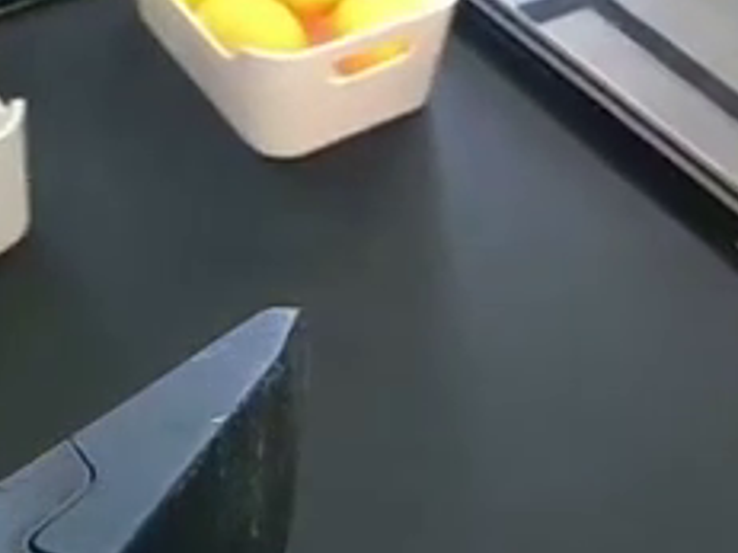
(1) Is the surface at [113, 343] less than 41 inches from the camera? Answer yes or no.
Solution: Yes.
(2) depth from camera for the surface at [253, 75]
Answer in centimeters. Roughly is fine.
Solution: 56 centimeters.
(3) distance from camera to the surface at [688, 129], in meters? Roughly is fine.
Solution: 2.00 meters.
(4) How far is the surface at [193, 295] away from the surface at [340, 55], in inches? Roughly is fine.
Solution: 6 inches.
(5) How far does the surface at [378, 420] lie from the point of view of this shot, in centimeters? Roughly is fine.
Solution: 50 centimeters.
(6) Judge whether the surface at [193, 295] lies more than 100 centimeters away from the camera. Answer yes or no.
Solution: No.
